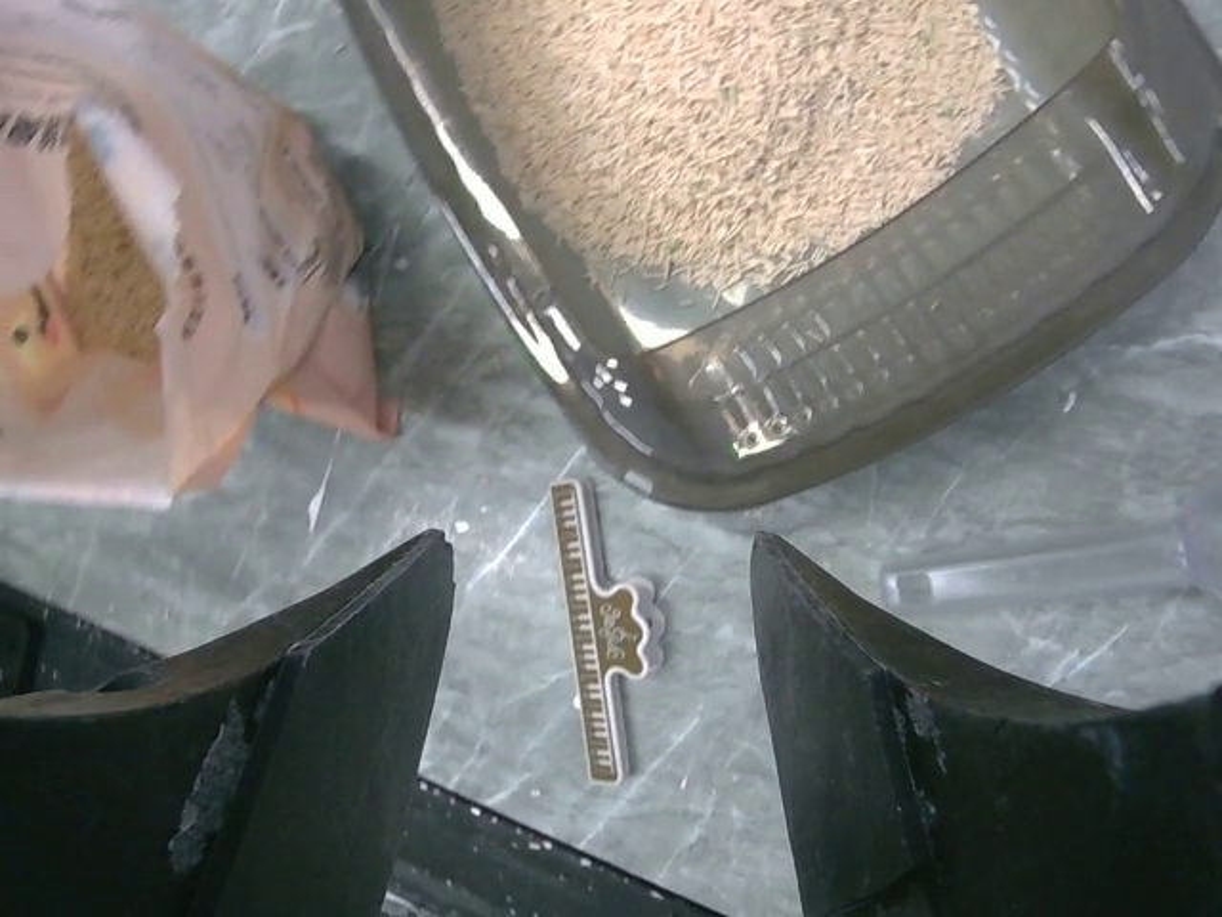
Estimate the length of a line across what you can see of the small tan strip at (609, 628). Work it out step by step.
Physical size ≈ 4.6 cm
Opposite edges: (571, 634), (663, 621)
Size in the image = √((663 − 571)² + (634 − 621)²) = 93 px
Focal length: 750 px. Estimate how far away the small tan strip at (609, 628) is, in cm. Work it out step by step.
Distance = focal length × physical size / size in the image = 750 × 4.6 / 93 = 37.1 cm
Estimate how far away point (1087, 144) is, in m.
0.25
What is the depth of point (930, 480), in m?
0.34
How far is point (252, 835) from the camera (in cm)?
7.1
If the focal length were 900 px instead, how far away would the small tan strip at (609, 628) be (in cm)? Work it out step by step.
Distance = focal length × physical size / size in the image = 900 × 4.6 / 93 = 44.5 cm
